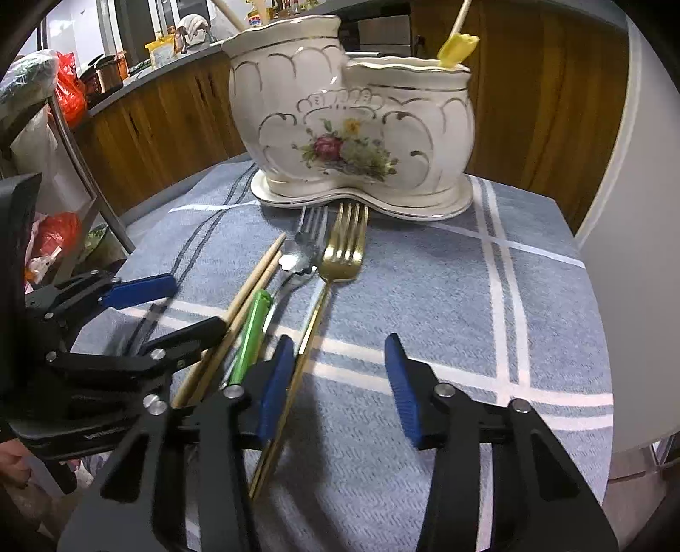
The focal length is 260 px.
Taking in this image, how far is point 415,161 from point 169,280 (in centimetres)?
18.5

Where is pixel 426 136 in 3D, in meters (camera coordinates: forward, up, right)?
(0.121, 0.078, 0.049)

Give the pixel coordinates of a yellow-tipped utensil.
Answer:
[457,49]

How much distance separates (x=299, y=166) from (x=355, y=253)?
0.234 feet

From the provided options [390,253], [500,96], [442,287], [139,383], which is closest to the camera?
[139,383]

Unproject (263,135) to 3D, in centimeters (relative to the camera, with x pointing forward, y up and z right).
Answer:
(14.5, 9.2, -4.7)

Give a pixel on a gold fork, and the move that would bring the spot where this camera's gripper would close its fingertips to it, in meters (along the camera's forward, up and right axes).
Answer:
(344,251), offset (0.043, 0.055, 0.004)

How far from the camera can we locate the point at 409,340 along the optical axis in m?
0.13

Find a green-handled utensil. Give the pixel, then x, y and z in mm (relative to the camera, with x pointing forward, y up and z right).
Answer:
(253,336), at (132, -30, -45)

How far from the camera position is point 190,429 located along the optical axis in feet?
0.19

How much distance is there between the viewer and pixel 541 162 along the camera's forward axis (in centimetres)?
26.7

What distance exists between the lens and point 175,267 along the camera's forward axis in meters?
0.19

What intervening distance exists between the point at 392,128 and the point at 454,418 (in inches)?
5.38

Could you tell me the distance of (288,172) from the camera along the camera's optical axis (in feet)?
0.56

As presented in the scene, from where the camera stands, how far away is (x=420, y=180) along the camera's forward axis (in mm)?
147

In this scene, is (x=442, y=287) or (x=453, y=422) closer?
(x=453, y=422)

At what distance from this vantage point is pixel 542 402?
0.317 feet

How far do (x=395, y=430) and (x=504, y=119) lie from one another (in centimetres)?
43.7

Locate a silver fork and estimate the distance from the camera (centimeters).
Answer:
[312, 225], 18.2 centimeters

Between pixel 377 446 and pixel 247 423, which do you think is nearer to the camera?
pixel 247 423

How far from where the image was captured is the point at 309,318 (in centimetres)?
14.9

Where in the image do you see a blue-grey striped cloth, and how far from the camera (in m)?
[467,297], 0.146 m

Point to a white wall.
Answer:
(637, 254)
